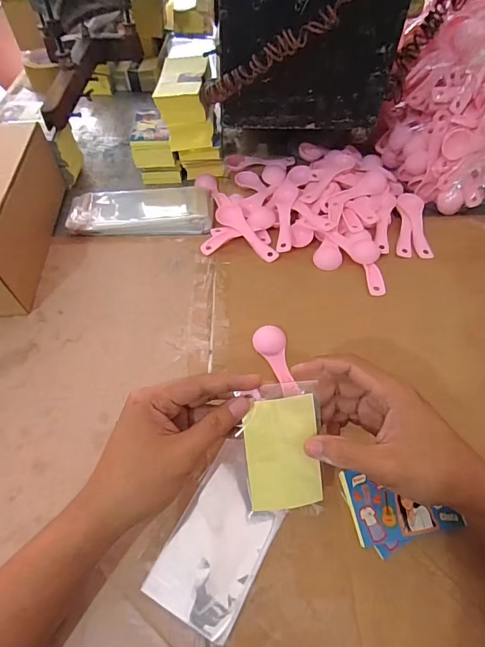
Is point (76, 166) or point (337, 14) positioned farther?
point (76, 166)

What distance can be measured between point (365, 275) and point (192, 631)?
0.397 metres

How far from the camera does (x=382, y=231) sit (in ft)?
1.746

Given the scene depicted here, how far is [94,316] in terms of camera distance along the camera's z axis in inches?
18.12

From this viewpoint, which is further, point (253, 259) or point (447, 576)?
point (253, 259)

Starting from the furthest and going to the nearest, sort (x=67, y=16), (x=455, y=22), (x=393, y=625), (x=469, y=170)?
(x=67, y=16), (x=469, y=170), (x=455, y=22), (x=393, y=625)

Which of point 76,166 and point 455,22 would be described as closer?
point 455,22

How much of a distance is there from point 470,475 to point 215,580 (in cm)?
21.0

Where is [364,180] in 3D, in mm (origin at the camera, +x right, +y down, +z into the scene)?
(177, -207, 568)

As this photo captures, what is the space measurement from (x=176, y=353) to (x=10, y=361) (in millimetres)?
183

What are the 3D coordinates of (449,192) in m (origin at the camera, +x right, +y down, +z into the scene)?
(0.286, -0.181, 0.541)

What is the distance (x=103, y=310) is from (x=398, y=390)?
0.336m

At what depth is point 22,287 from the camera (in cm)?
50.9

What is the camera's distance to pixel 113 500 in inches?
10.54

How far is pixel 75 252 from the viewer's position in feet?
1.689

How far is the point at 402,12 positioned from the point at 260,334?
0.373 meters

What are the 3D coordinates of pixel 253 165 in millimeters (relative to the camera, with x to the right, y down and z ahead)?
(17, -253, 628)

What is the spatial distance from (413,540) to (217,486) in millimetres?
173

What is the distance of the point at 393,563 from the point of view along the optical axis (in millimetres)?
324

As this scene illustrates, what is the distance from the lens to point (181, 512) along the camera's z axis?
33.9cm

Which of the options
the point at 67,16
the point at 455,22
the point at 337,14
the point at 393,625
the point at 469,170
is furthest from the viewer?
the point at 67,16

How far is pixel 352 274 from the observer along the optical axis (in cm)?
48.8

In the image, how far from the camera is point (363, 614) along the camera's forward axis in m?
0.308
